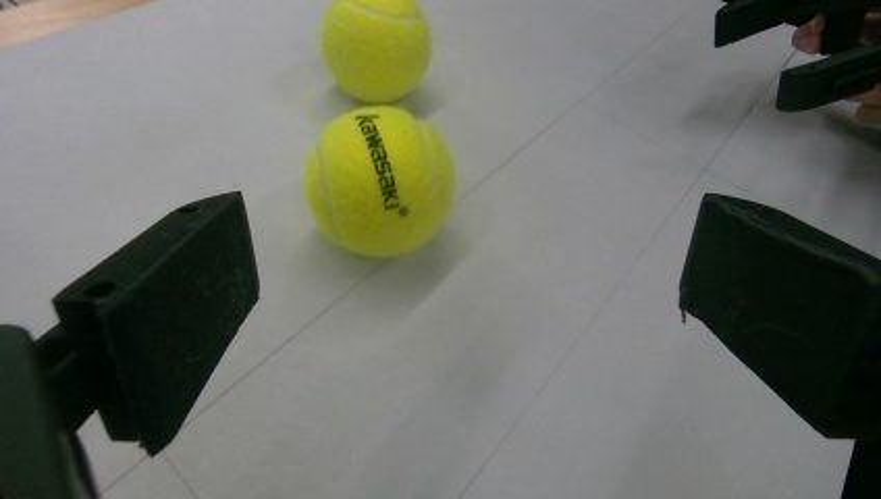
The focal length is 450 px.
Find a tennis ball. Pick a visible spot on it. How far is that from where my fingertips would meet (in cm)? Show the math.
Where the fingertips would meet: pixel (460, 230), depth ≈ 10.8 cm
Tennis ball: pixel (381, 173), depth ≈ 17.4 cm
Ahead = object depth - fingertip depth = 17.4 - 10.8 = 6.6 cm
Right of the fingertips ≈ -2.7 cm
Down from the fingertips ≈ -2.5 cm
Distance = sqrt(ahead^2 + right^2 + down^2) = sqrt(6.6^2 + (-2.7)^2 + (-2.5)^2) = 7.6 cm
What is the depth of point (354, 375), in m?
0.18
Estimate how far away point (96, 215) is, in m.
0.22
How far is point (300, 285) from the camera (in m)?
0.20
